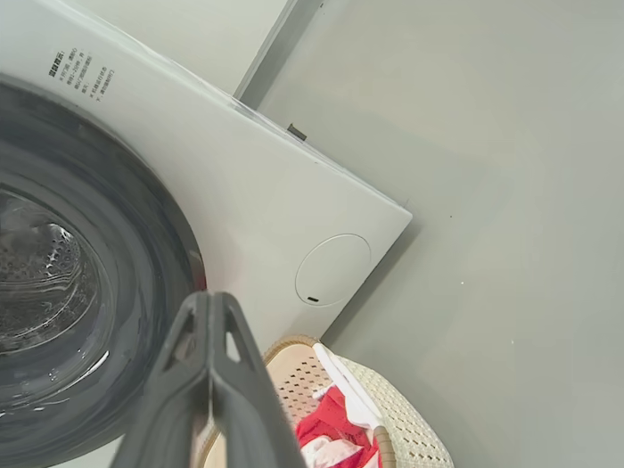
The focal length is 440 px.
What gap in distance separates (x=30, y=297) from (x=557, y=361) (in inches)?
22.54

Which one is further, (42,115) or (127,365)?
(127,365)

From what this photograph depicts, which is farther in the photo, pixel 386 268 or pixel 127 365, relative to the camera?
pixel 386 268

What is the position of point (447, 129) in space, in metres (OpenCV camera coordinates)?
(0.182, -0.140, 0.668)

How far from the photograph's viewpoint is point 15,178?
380mm

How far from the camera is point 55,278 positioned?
1.574 feet

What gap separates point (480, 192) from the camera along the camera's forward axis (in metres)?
0.587

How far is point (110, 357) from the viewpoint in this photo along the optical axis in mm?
492

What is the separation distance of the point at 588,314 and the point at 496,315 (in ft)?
0.283

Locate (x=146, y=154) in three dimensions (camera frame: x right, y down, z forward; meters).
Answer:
(-0.160, -0.078, 0.418)

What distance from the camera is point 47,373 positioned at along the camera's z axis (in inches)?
19.75

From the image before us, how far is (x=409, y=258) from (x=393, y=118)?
260mm

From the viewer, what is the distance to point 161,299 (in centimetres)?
46.4

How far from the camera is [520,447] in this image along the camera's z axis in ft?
1.413

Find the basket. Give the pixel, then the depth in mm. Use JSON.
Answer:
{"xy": [425, 465], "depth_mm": 403}

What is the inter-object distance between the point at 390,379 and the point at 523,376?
16.1 cm

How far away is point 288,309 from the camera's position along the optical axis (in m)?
0.586
